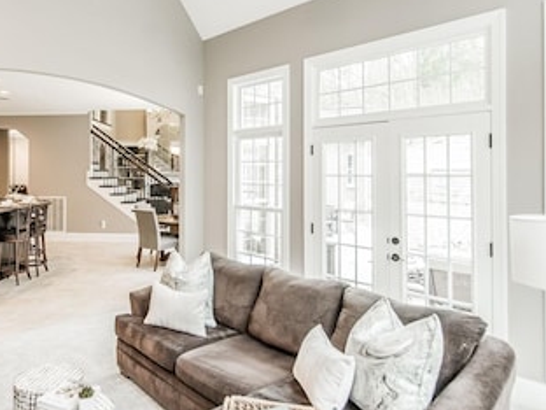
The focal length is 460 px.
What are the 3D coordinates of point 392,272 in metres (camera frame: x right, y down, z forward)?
(0.96, 0.56, 4.37)

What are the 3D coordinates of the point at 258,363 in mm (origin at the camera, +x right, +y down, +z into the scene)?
(-128, 966, 2984)

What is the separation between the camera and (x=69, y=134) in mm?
9387

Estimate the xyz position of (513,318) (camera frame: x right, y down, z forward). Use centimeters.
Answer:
(161, 77, 378)

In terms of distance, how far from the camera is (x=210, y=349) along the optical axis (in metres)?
3.11

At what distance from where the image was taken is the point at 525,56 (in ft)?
11.9

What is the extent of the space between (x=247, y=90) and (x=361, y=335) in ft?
12.1

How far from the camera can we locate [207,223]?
6056 millimetres

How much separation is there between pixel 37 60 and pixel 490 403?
433 cm

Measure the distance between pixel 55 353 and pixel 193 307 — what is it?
1.58 m

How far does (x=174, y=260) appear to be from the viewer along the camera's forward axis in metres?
3.69

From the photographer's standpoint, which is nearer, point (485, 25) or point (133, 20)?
point (485, 25)

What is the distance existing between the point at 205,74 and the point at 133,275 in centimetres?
326

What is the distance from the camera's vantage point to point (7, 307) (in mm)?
5057

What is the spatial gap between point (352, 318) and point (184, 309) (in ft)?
3.86

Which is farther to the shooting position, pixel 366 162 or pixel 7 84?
pixel 7 84

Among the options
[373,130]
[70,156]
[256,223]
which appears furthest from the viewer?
[70,156]

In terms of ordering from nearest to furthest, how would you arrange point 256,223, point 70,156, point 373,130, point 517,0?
point 517,0 < point 373,130 < point 256,223 < point 70,156

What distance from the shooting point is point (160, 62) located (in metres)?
5.32

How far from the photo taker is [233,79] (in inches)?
219

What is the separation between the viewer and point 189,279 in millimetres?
3553

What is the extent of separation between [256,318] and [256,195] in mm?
2356
